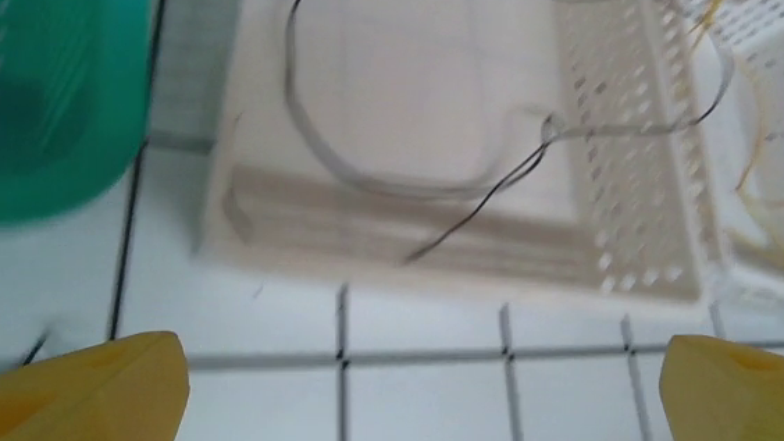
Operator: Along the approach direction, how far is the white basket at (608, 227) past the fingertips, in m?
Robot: 0.226 m
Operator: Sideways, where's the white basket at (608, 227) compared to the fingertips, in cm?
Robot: Right 12.0 cm
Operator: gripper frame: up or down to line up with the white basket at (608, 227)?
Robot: Down
